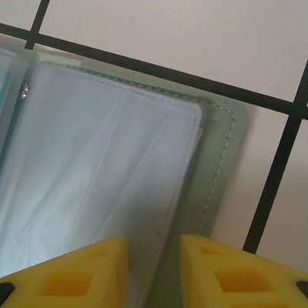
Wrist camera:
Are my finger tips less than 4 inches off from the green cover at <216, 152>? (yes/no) Yes
